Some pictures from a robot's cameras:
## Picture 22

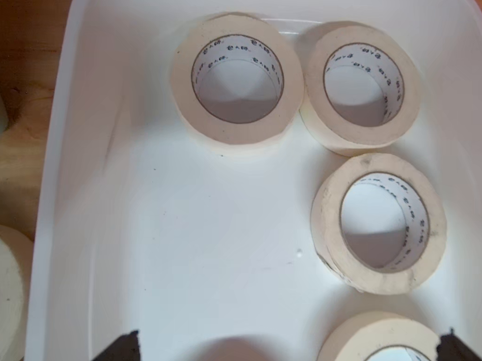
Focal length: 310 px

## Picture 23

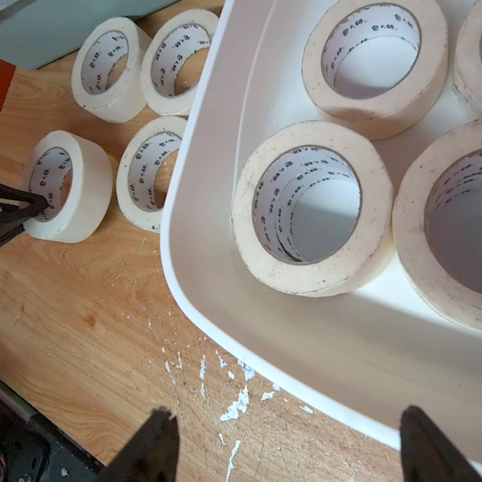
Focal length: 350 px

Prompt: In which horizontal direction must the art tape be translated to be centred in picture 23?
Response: right

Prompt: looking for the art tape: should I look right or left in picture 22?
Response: right

